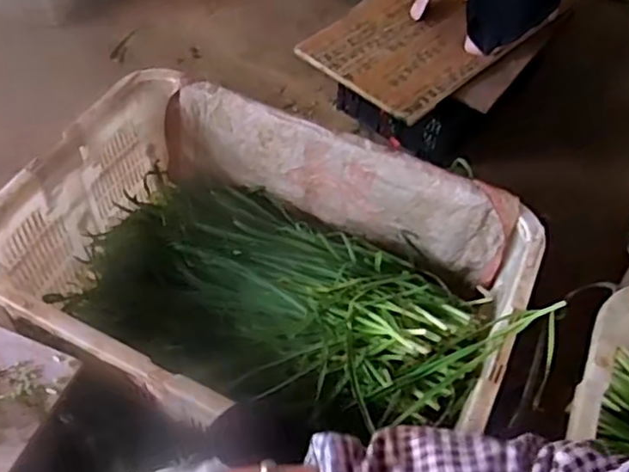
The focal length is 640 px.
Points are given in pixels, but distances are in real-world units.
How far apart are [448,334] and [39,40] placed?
135.0 cm

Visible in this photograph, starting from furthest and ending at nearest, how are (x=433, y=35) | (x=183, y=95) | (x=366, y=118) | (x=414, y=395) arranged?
(x=366, y=118) → (x=433, y=35) → (x=183, y=95) → (x=414, y=395)

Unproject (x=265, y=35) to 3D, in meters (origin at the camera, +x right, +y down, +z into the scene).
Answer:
(-0.131, -0.518, 1.687)

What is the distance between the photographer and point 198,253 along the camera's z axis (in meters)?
0.922

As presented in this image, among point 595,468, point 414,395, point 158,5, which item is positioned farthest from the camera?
point 158,5

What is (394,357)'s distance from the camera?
815 millimetres

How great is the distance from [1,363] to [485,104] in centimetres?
98.6

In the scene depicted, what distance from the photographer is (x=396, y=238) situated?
1.026 meters

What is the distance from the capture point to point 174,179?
116.5 centimetres

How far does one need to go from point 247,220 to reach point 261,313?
0.159 meters

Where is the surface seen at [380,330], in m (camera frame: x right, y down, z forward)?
(0.083, 0.121, 0.825)

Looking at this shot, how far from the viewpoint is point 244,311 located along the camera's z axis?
2.906ft

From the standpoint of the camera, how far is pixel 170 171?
45.70 inches

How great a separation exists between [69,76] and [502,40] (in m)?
1.027

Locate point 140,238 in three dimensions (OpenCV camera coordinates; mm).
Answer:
(-270, 4, 981)

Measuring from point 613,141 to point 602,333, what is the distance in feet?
2.761

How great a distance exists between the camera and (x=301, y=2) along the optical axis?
69.28 inches

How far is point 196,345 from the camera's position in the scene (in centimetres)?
86.3

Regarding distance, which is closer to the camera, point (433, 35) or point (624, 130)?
point (433, 35)

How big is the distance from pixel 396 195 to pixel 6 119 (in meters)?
1.011

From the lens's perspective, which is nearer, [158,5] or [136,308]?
[136,308]

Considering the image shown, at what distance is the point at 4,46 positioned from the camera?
160.2cm

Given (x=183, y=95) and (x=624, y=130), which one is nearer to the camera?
(x=183, y=95)
